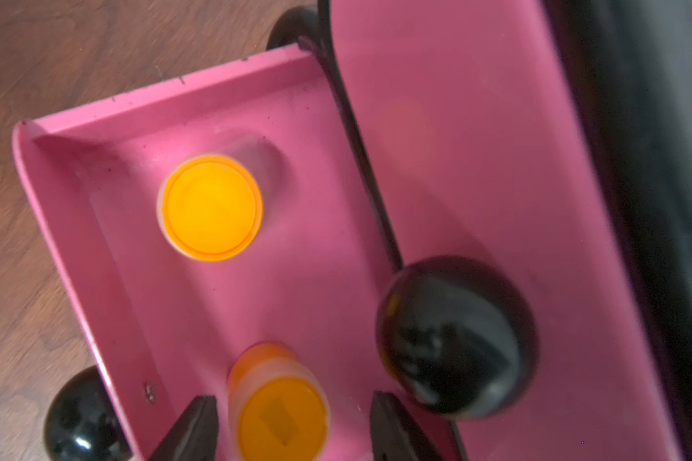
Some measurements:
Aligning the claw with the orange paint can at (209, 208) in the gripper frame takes 3.0cm left and 4.7cm up.
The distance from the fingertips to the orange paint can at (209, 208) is 6.5cm.
